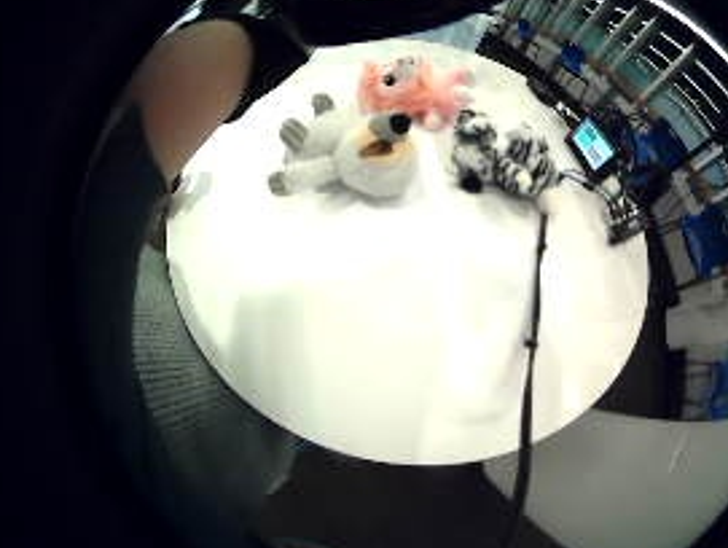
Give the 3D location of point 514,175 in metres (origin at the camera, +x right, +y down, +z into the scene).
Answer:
(0.150, -0.103, 0.173)

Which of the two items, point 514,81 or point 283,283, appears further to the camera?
point 514,81

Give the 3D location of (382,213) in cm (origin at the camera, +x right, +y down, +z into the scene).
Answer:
(1.8, -6.1, 21.9)

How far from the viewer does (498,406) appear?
0.161m

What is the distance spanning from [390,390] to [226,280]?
19.3 centimetres

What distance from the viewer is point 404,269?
7.97 inches

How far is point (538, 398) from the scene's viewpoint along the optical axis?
0.159 m

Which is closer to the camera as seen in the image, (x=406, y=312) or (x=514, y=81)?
(x=406, y=312)

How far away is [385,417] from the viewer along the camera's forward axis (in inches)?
6.64

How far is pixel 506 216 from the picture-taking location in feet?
0.708

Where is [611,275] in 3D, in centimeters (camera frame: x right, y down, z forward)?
(38.8, 1.1, 19.2)

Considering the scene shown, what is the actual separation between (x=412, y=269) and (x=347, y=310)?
7.0 centimetres

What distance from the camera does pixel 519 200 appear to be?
0.218m

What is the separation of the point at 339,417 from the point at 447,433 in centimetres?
9.8

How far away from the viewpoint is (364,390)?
0.579 feet

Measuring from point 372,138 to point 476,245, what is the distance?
149 mm

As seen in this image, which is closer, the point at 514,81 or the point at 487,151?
the point at 487,151

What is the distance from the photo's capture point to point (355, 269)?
20.4 cm

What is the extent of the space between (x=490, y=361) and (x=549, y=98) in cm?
71.3

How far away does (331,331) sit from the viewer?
0.191 metres

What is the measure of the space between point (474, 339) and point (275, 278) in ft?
0.645
